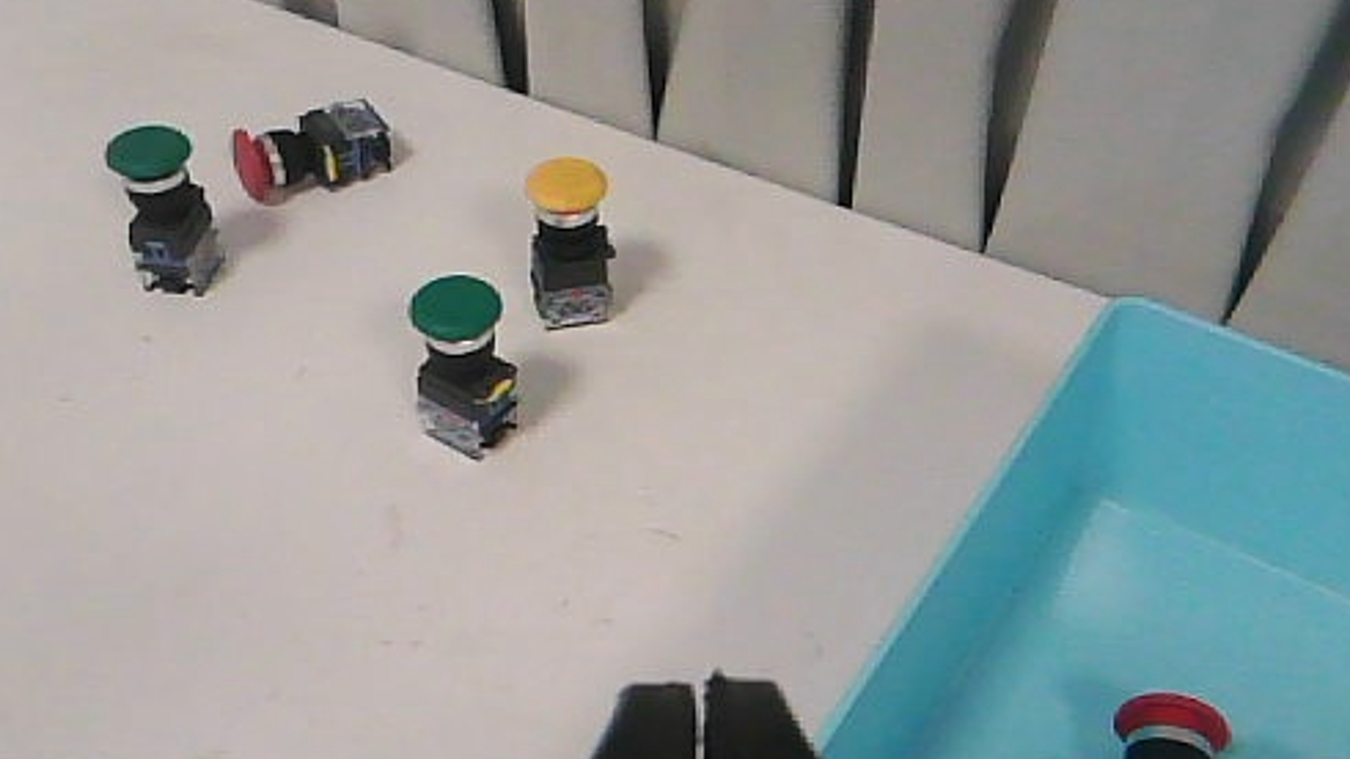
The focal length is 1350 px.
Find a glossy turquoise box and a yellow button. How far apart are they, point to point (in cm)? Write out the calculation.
Glossy turquoise box: pixel (1227, 521), depth ≈ 57.0 cm
Yellow button: pixel (567, 185), depth ≈ 62.1 cm
Gap in the image plane ≈ 31.9 cm
Depth gap = 62.1 - 57.0 = 5.1 cm
Distance = √(gap in the image plane² + depth gap²) = √(31.9² + 5.1²) = 32.3 cm
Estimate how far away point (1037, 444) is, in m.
0.486
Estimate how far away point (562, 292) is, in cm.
65.4
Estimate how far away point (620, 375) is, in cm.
64.6
